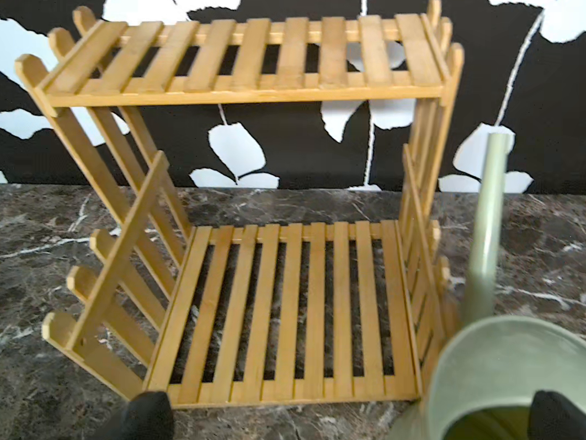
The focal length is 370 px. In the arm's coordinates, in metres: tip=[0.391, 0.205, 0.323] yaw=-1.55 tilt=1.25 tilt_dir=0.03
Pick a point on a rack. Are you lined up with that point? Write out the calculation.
Rack: pixel (344, 333)
Where the gripper would land if lowered vertically: below the picture
Gap right in the picture ≈ -0.017 m
Gap up in the picture ≈ 0.158 m
Picture right, in the arm's axes = (cos(yaw), sin(yaw)) = (cos(-1.55), sin(-1.55)) = (0.021, -1.000)
Picture up, in the arm's axes = (-sin(yaw), cos(yaw)) = (1.000, 0.021)
Move = gap right × picture right + gap up × picture up = -0.017 × (0.021, -1.000) + 0.158 × (1.000, 0.021) = (0.158, 0.020) m
Target = tip + move = (0.391, 0.205) + (0.158, 0.020) = (0.549, 0.225) m
Length of the move = √(0.158² + 0.020²) = 0.159 m
Lined up (within 0.02 m)? 0.159 ≥ 0.02, so no
